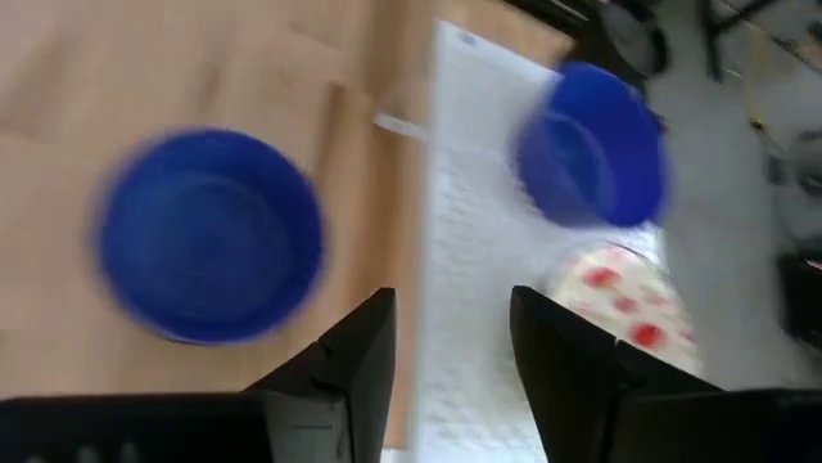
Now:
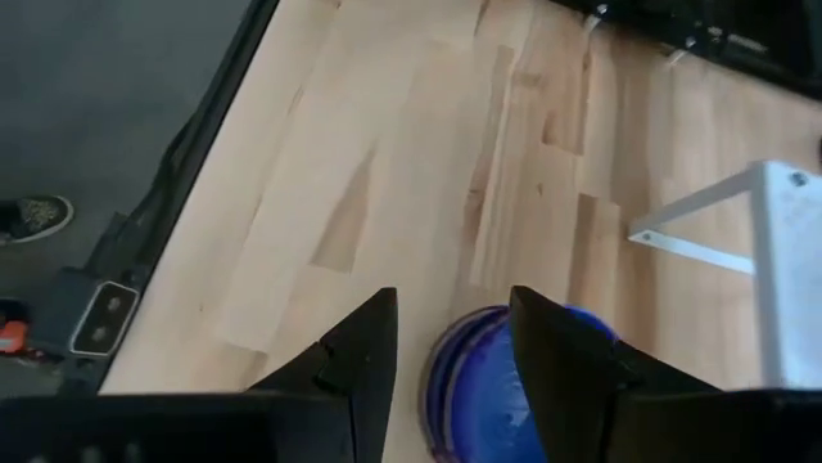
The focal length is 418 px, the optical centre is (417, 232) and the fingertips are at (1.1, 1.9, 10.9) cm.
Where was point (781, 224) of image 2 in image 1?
[449, 70]
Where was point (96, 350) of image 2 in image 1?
out of view
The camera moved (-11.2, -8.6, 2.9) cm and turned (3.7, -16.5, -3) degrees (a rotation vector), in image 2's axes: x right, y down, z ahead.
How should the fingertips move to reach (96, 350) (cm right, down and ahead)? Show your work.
Match in image 1: out of view, so can't triangulate
Depth ≈ 24.8 cm
Right of the camera ≈ -19.3 cm
Down from the camera ≈ 7.1 cm
Offset = (right, down, depth) - fingertips = (-19.3, 7.1, 24.8) - (1.1, 1.9, 10.9) = (-20.4, 5.2, 13.9) cm
Between the fingers? no
